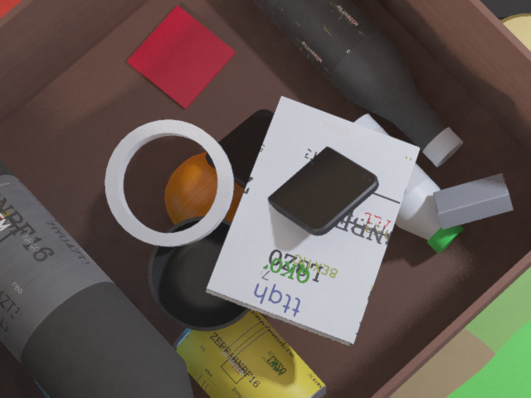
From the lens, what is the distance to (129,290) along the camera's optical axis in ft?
3.864

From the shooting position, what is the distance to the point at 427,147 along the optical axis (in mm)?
1162

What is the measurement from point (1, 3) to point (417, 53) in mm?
881

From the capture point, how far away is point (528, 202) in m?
1.190

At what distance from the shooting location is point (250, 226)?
106.8 cm

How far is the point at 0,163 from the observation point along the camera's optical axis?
1.051m

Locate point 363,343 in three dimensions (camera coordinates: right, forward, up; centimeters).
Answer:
(8.2, 116.5, -12.0)

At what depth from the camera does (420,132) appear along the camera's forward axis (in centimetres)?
116.2

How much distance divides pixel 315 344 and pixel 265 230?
14.3 cm

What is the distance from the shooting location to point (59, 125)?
1211mm

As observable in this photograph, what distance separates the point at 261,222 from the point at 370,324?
159 mm

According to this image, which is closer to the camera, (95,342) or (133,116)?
(95,342)

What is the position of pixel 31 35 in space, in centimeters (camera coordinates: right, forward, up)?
(-18.5, 111.0, 12.9)

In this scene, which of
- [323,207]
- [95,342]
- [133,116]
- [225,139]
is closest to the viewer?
[95,342]

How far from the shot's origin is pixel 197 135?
105.6 cm

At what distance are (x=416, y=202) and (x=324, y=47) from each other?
150 mm

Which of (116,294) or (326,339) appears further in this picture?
(326,339)
